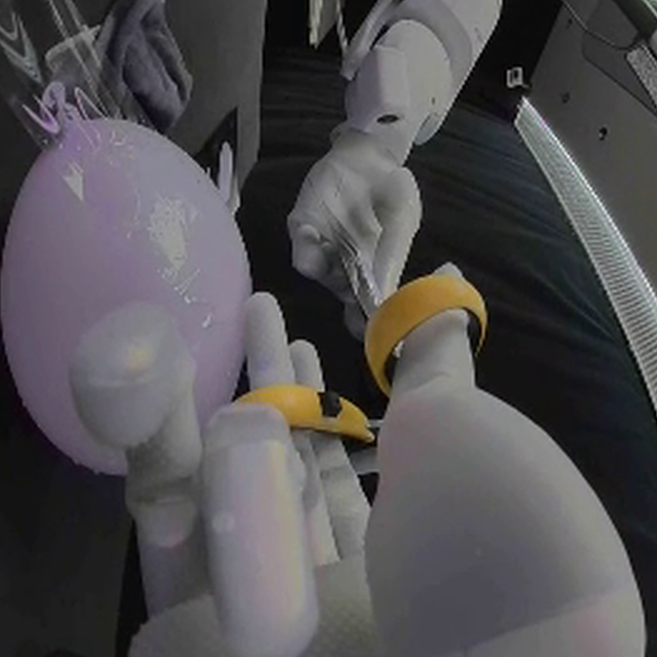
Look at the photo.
Q1. How far does the camera sit from pixel column 630, row 116?
1: 0.75 meters
2: 1.22 meters
A1. 2

Q2. How far does the camera sit from pixel column 468, row 238?
1: 1.32 meters
2: 0.73 meters
3: 0.41 meters
A2. 1

Q3. How far does the camera sit from pixel column 575, row 271?
1: 0.66 meters
2: 1.38 meters
A3. 2

Q4. How far does the camera sit from pixel column 276, row 73?
1: 2.07 meters
2: 1.02 meters
3: 0.50 meters
4: 0.25 meters
A4. 1

Q5. How far does the camera sit from pixel column 608, row 470?
1: 3.53 meters
2: 0.80 meters
3: 7.44 meters
4: 1.68 meters
A5. 2

Q6. How far does the camera sit from pixel column 598, row 126?
1: 1.48 meters
2: 3.14 meters
A6. 1

Q7. Give the 3D distance separating pixel column 575, row 271 and pixel column 468, row 238.
1: 0.39 meters
2: 0.64 meters
A7. 2

